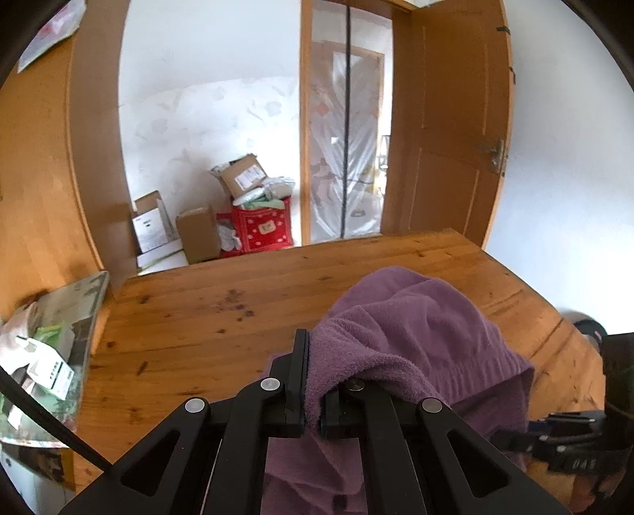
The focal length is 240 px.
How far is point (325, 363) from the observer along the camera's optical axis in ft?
0.28

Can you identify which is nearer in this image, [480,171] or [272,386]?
[272,386]

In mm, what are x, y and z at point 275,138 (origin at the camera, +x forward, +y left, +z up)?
(1145, 208, 713)

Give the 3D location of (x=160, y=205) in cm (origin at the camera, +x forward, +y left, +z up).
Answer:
(101.6, 77.7, 33.5)

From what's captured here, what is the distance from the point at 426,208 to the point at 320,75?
1163mm

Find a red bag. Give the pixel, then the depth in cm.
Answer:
(266, 226), 111.2 cm

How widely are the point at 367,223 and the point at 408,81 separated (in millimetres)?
1246

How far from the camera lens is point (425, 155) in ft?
4.42

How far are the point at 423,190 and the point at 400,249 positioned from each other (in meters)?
1.24

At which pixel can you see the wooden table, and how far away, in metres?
(198, 325), 0.292 metres

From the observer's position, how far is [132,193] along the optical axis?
38.21 inches

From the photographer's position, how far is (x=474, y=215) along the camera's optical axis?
1.09 meters

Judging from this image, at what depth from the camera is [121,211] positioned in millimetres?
833

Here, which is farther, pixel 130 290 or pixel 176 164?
pixel 176 164

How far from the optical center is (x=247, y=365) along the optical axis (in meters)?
0.25

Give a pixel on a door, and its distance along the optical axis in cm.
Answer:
[448, 119], 105.8 cm

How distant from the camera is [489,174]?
91.8cm

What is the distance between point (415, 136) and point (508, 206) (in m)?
0.77

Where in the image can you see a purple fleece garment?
(416, 329)

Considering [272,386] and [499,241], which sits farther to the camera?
[499,241]

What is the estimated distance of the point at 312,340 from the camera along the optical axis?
0.344 ft
